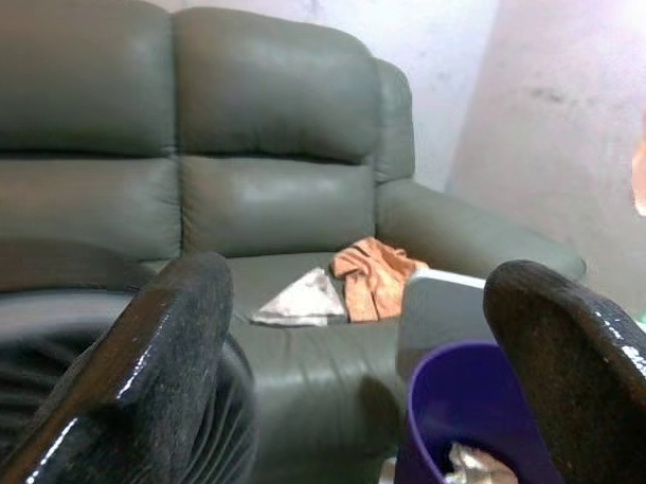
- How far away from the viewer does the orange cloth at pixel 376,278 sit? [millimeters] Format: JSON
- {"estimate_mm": 953}
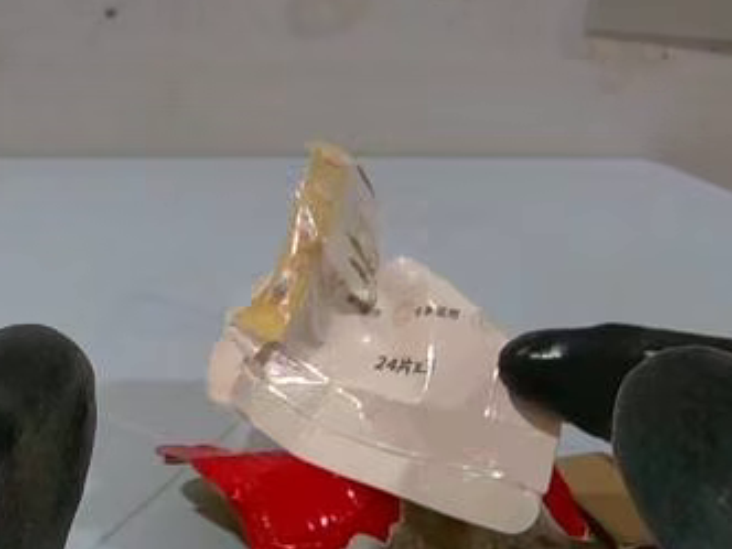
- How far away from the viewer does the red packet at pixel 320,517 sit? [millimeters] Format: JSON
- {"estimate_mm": 248}
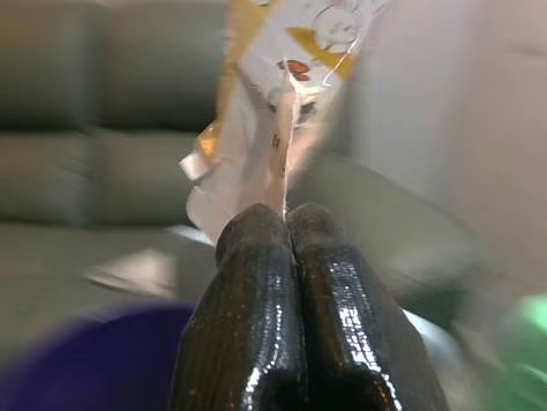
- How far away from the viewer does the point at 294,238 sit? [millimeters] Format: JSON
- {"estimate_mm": 83}
